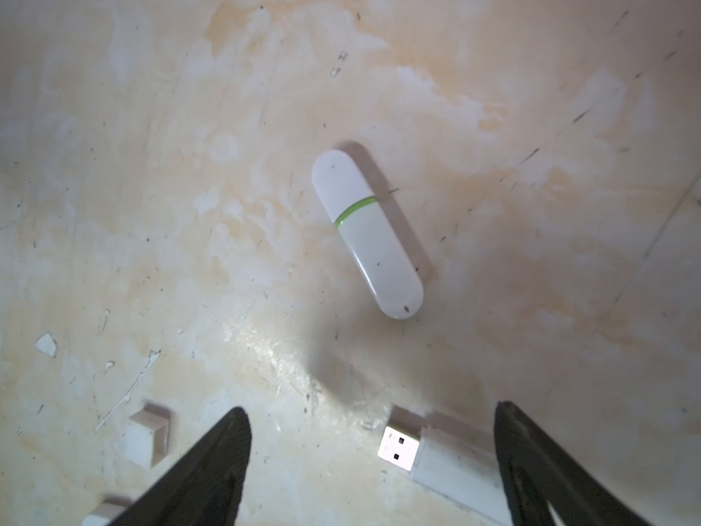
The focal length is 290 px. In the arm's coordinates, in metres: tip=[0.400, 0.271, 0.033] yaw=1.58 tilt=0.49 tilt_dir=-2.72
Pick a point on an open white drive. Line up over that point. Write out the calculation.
Open white drive: pixel (451, 459)
Where the gripper would land: (381, 397)
Offset right in the image ~ 0.026 m
Offset up in the image ~ -0.015 m
Image right, in the arm's axes = (cos(yaw), sin(yaw)) = (cos(1.58), sin(1.58)) = (-0.009, 1.000)
Image up, in the arm's axes = (-sin(yaw), cos(yaw)) = (-1.000, -0.009)
Move = offset right * image right + offset up * image up = 0.026 * (-0.009, 1.000) + (-0.015) * (-1.000, -0.009) = (0.015, 0.026) m
New position = tip + move = (0.400, 0.271) + (0.015, 0.026) = (0.415, 0.297) m
Distance to move = sqrt(0.015**2 + 0.026**2) = 0.030 m
Lined up before the move (within 0.02 m)? 0.030 >= 0.02, so no
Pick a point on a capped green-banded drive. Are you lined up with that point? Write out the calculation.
Capped green-banded drive: pixel (365, 231)
Where the gripper would land: (381, 397)
Offset right in the image ~ -0.003 m
Offset up in the image ~ 0.058 m
Image right, in the arm's axes = (cos(yaw), sin(yaw)) = (cos(1.58), sin(1.58)) = (-0.009, 1.000)
Image up, in the arm's axes = (-sin(yaw), cos(yaw)) = (-1.000, -0.009)
Move = offset right * image right + offset up * image up = -0.003 * (-0.009, 1.000) + 0.058 * (-1.000, -0.009) = (-0.058, -0.004) m
New position = tip + move = (0.400, 0.271) + (-0.058, -0.004) = (0.342, 0.267) m
Distance to move = sqrt((-0.058)**2 + (-0.004)**2) = 0.058 m
Lined up (within 0.02 m)? 0.058 >= 0.02, so no
